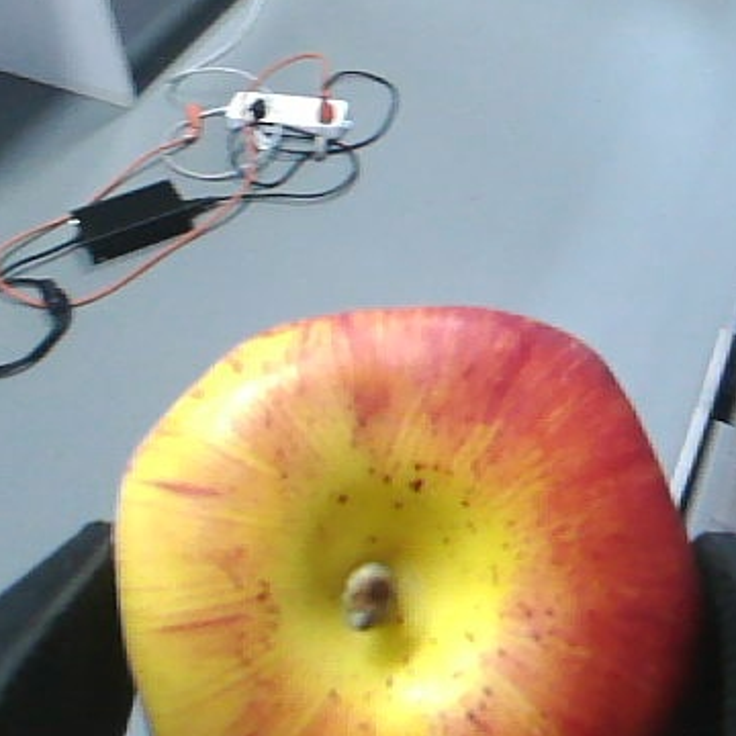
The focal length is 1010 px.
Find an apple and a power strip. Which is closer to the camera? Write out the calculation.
Apple: at (409, 595), depth ≈ 10.4 cm
Power strip: at (250, 105), depth ≈ 186.4 cm
Comparison: 10.4 < 186.4
Closer to the camera: apple
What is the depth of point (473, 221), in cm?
170.9
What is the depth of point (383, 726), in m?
0.099
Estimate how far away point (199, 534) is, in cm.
10.2
